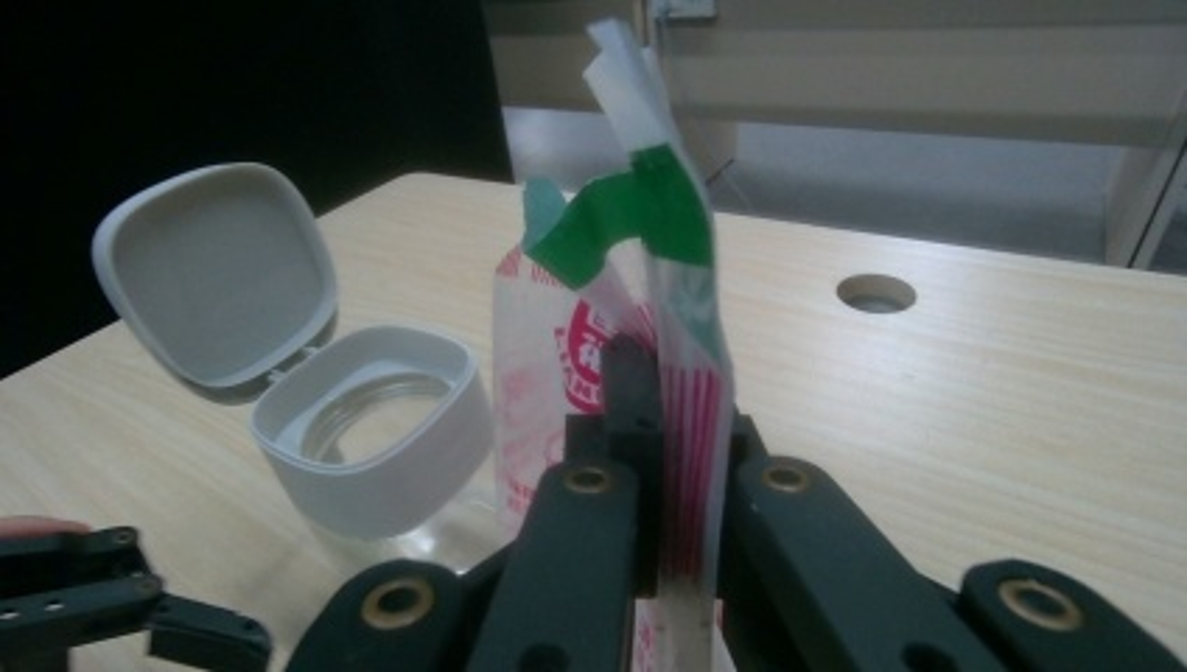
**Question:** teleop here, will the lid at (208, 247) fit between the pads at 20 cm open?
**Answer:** Yes

